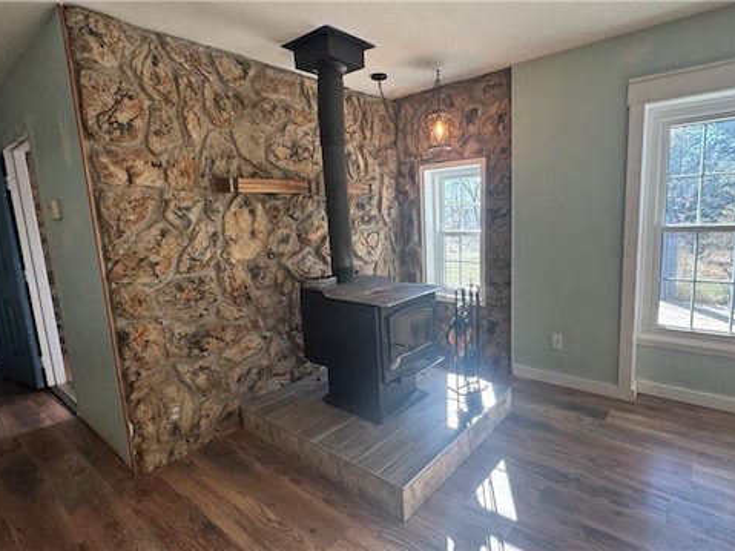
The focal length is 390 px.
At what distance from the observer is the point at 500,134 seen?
10.2ft

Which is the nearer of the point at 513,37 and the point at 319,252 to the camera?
the point at 513,37

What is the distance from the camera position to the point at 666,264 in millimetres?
2623

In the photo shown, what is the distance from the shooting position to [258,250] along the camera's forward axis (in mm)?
2838

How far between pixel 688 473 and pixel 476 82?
3.01 metres

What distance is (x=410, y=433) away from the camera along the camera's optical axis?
2.24 metres

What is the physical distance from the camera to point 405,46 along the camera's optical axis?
2553 mm

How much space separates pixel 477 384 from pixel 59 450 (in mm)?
2794

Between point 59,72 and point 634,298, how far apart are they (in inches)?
145

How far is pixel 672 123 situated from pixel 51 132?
3.83 m

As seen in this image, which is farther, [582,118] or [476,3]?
[582,118]

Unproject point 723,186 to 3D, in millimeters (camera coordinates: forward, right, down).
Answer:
(2348, 2288, -570)

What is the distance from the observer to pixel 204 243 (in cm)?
255

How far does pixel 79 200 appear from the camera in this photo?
7.40 ft

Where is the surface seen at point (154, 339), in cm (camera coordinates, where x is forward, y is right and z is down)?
(237, -122, 37)

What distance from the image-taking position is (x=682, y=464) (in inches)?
79.0

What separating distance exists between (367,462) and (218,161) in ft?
6.65

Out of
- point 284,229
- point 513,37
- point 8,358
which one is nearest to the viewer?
point 513,37

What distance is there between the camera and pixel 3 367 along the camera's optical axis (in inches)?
163

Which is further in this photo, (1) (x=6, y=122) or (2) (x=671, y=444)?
(1) (x=6, y=122)

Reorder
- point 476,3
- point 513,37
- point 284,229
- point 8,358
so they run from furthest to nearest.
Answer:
point 8,358, point 284,229, point 513,37, point 476,3

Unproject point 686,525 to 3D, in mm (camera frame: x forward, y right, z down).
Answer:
(1630, 1414, 1106)

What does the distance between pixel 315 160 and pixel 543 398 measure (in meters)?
2.54
